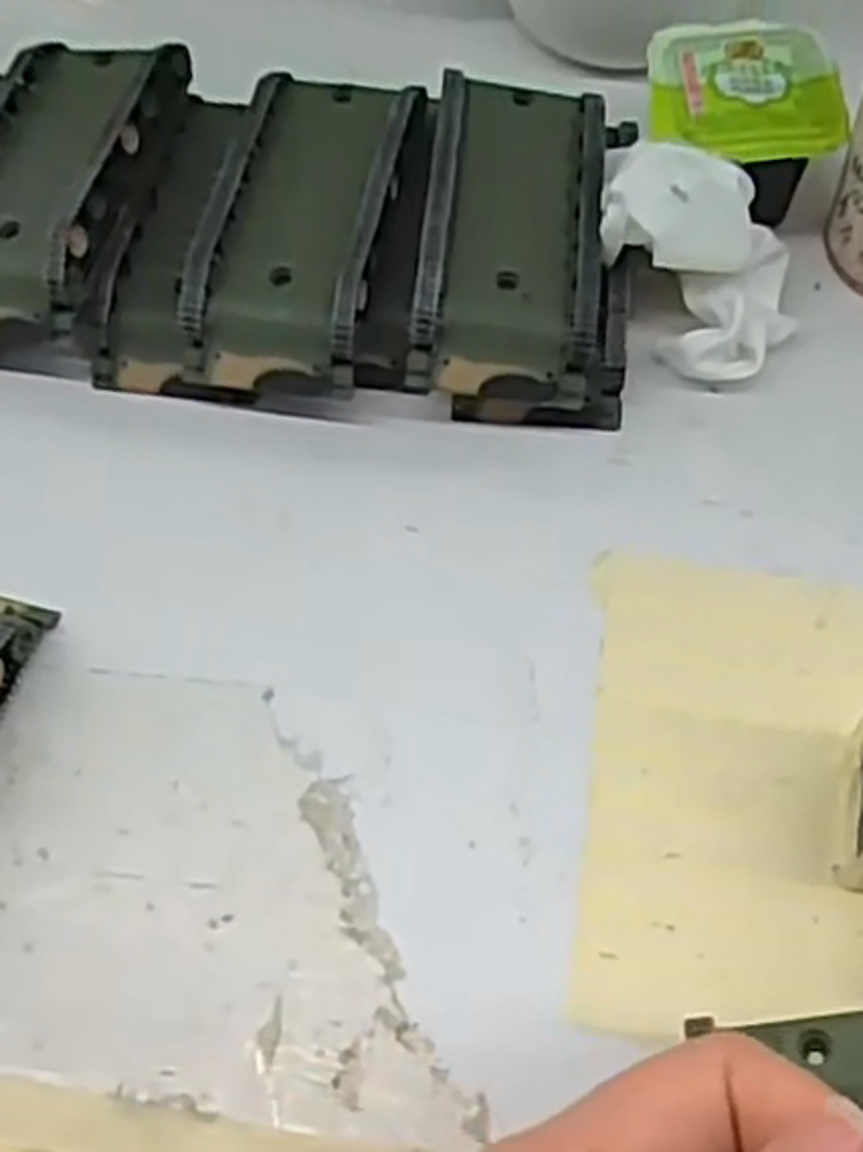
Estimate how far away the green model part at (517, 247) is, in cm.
32.8
